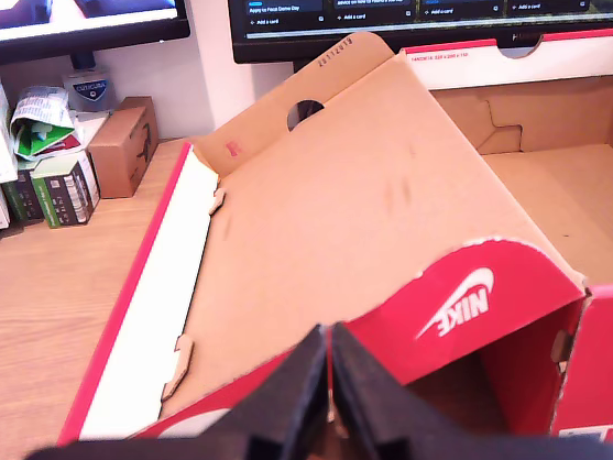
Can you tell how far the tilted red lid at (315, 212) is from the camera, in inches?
12.3 inches
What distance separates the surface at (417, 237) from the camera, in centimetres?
23.5 centimetres
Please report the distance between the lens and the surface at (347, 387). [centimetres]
9.9 centimetres
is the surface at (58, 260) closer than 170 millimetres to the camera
No
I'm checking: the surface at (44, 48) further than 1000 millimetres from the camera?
No
